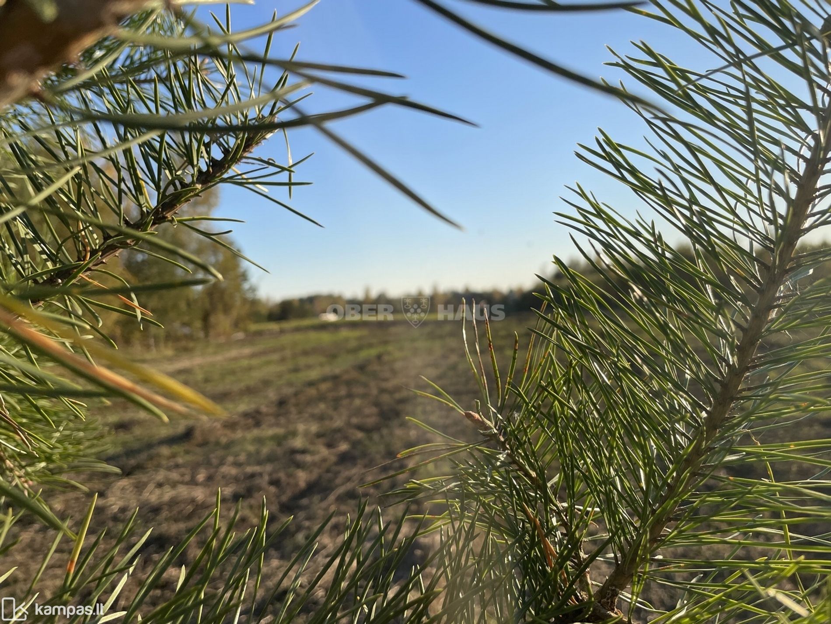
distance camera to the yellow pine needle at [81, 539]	195 mm.
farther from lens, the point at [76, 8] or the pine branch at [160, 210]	The pine branch at [160, 210].
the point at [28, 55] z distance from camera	133 mm.
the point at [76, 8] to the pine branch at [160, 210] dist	156 mm.
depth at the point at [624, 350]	239 mm.
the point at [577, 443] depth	257 mm.
